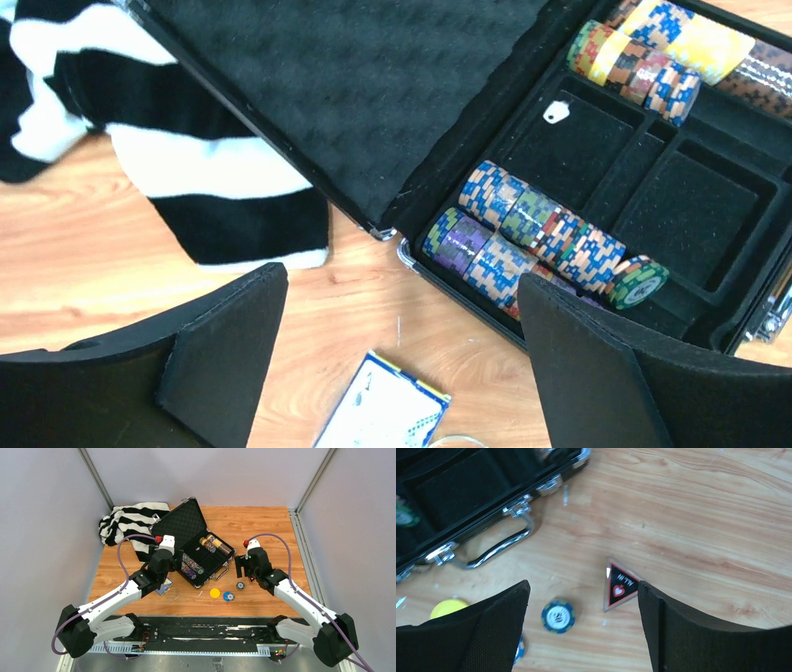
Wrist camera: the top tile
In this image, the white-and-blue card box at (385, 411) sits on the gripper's left.
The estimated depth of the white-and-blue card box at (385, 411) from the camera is 26.9 centimeters.
